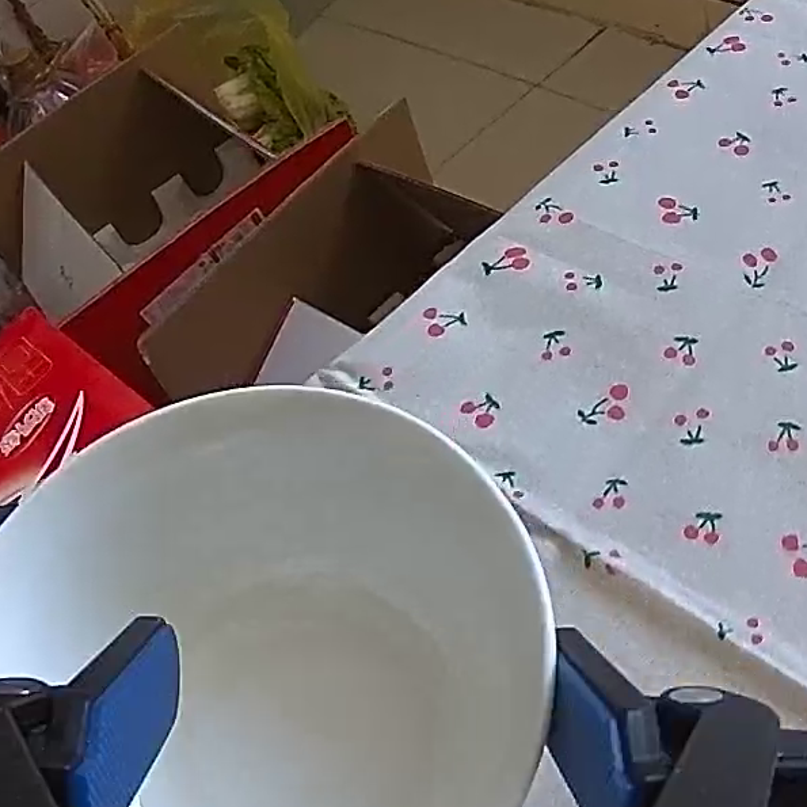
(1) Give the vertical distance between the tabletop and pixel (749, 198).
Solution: approx. 0.0 in
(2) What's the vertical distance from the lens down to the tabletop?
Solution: approx. 10.4 in
